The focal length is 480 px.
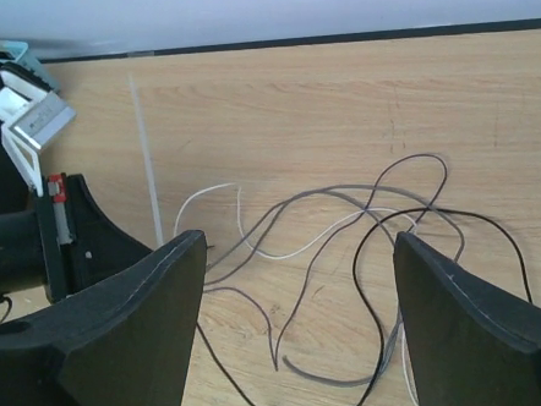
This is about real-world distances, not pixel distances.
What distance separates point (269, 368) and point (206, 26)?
49.7 centimetres

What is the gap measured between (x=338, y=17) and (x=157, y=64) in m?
0.284

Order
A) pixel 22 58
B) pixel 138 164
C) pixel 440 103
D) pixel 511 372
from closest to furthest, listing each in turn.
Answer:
pixel 511 372 → pixel 440 103 → pixel 138 164 → pixel 22 58

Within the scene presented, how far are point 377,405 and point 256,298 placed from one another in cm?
14.7

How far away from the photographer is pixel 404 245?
0.140 meters

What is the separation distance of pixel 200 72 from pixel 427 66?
31.5 centimetres

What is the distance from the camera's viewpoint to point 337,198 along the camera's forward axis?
0.481 metres

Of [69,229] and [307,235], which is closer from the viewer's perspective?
[69,229]

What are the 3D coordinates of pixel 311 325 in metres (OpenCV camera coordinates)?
(0.036, 0.108, 0.424)

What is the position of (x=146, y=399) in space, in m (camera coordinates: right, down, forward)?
(-0.024, 0.039, 0.099)

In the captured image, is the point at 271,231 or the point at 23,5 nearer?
the point at 271,231

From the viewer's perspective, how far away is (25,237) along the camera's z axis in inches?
13.53

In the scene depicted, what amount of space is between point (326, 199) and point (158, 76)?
36.2 cm

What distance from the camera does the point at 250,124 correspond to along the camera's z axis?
58.5 cm

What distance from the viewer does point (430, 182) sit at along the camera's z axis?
1.469 ft

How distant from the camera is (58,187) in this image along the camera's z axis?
34.9 centimetres

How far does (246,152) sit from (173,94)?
177 millimetres

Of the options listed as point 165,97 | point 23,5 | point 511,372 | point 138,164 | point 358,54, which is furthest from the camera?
point 23,5

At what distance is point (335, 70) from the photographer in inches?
22.66

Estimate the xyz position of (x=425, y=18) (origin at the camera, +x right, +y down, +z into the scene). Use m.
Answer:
(0.190, -0.226, 0.567)

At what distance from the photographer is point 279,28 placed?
0.659 m

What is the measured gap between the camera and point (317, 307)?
431 mm

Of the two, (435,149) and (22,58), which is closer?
(435,149)
